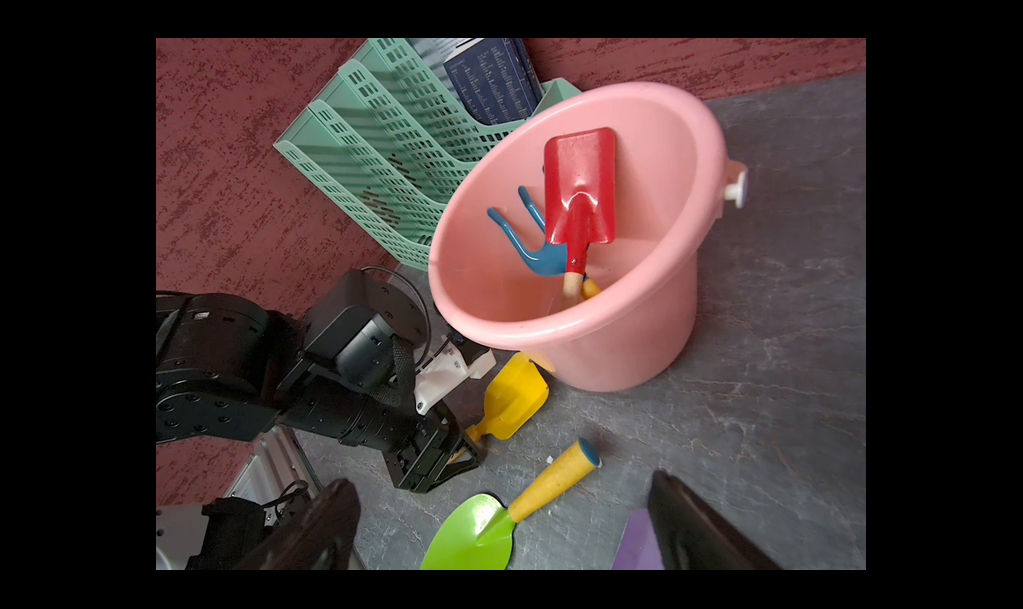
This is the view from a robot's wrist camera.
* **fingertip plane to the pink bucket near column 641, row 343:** 133 millimetres
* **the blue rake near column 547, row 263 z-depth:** 320 millimetres
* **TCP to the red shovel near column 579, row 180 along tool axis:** 246 millimetres
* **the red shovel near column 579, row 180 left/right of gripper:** right
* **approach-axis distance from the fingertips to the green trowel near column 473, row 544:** 130 millimetres
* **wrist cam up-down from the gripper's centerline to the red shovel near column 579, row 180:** 62 millimetres up
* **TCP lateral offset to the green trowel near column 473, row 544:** 27 millimetres left
